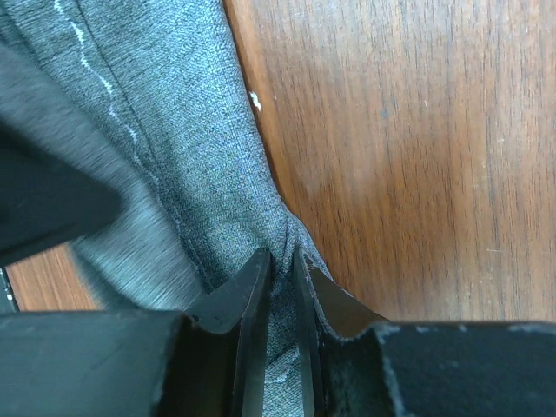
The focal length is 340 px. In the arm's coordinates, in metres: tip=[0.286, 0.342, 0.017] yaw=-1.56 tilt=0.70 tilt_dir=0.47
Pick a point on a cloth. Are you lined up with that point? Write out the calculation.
Cloth: at (128, 89)
Going straight down, the gripper lands at: (281, 255)
Error right in the picture: about -0.066 m
Error up in the picture: about 0.070 m
Picture right, in the arm's axes = (cos(yaw), sin(yaw)) = (cos(-1.56), sin(-1.56)) = (0.011, -1.000)
Picture up, in the arm's axes = (-sin(yaw), cos(yaw)) = (1.000, 0.011)
Move = error right * picture right + error up * picture up = -0.066 * (0.011, -1.000) + 0.070 * (1.000, 0.011) = (0.069, 0.067) m
New position = tip + move = (0.286, 0.342) + (0.069, 0.067) = (0.355, 0.409) m
Length of the move = sqrt(0.069^2 + 0.067^2) = 0.096 m
Lined up (within 0.02 m)? 0.096 >= 0.02, so no
